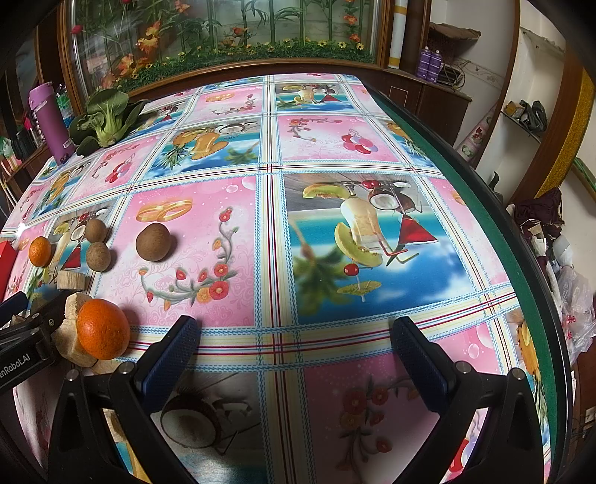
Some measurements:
Prompt: What depth does the camera see the surface at (301, 408) at (centimetres)?
Response: Its depth is about 8.6 cm.

Prompt: Calculate the distance from the surface at (322, 297) to the surface at (136, 226). Give it in centimetres.
Response: Straight line: 15.1 cm.

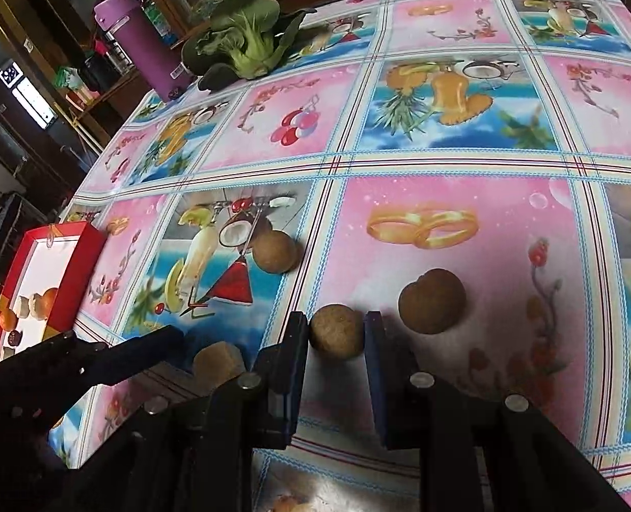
Prompt: What depth does the camera see the surface at (237, 291) at (centimetres)?
Response: Its depth is about 16.4 cm.

Prompt: Calculate the distance from the surface at (190, 420) to the surface at (553, 223). Give it in centimetres.
Response: Straight line: 15.6 cm.

